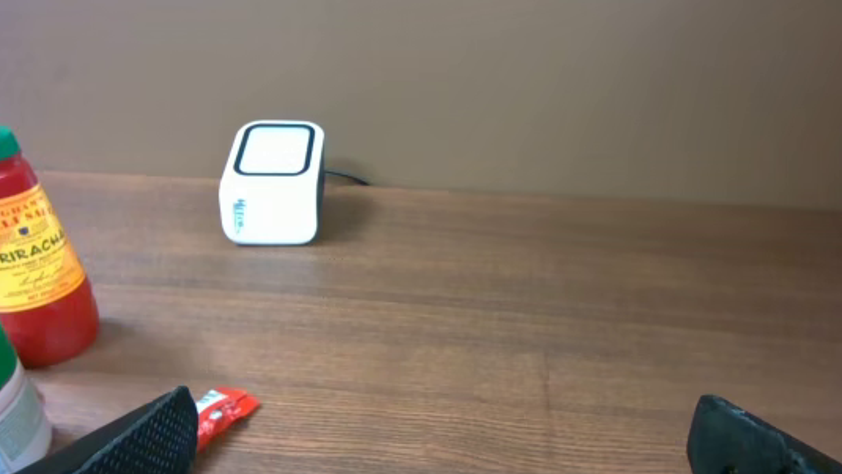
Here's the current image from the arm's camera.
Wedging a spacer between the white scanner at column 271, row 178 and the red sauce bottle at column 27, row 279, should it be placed just left or right of the white scanner at column 271, row 178 in the image?
1. left 2. right
Answer:
1. left
Suppose the robot spins its wrist half a turn around the camera's viewing axis. Would the white scanner at column 271, row 178 then appear left or right of the red sauce bottle at column 27, row 279?
1. left 2. right
Answer:
1. left
From the viewpoint of someone looking out from the camera, is the thin red packet at column 225, row 405 on their left or right?
1. right 2. left
Answer:
2. left
Suppose a depth-based mist overlay is applied to the picture. Which of the white scanner at column 271, row 178 or the thin red packet at column 225, row 405 would be hidden more by the mist?
1. the thin red packet 2. the white scanner
Answer:
2. the white scanner
If this image were spun half a turn, would the gripper appear left of the thin red packet at column 225, row 405?
1. yes 2. no
Answer:
1. yes
